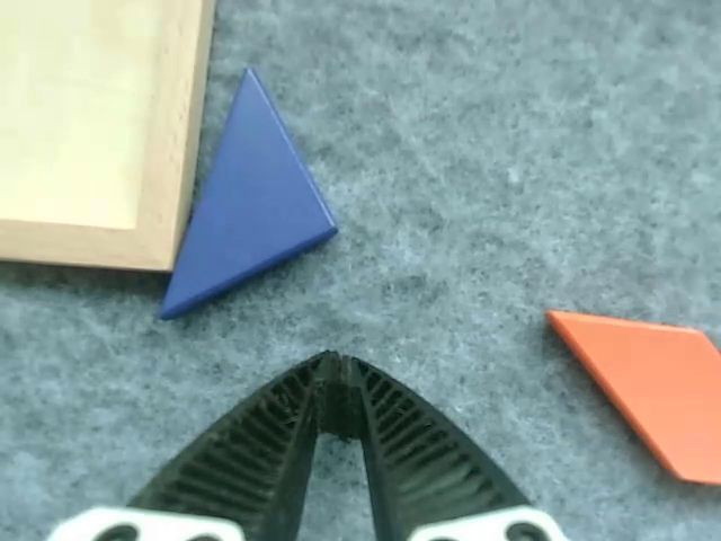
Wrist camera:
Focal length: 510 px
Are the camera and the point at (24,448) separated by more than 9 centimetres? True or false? True.
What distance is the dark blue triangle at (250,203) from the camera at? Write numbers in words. Twelve centimetres.
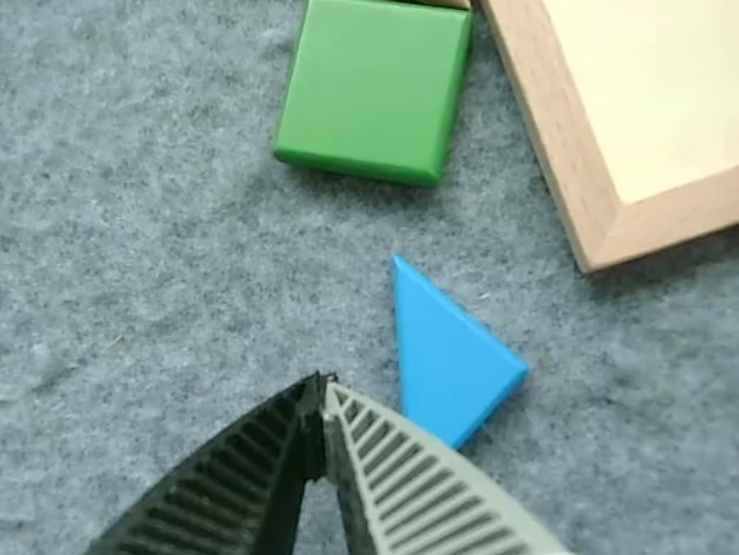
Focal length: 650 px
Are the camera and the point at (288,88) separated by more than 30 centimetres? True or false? False.
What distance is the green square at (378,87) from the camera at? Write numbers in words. Thirteen centimetres.
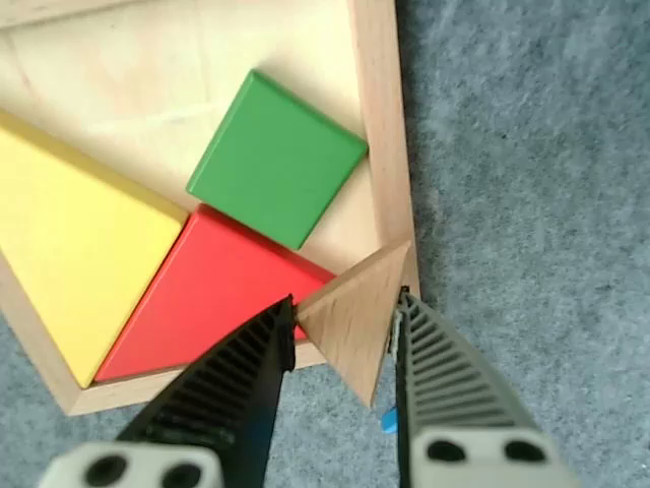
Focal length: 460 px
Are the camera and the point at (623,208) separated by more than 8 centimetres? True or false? True.
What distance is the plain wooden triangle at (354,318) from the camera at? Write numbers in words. Eleven centimetres.
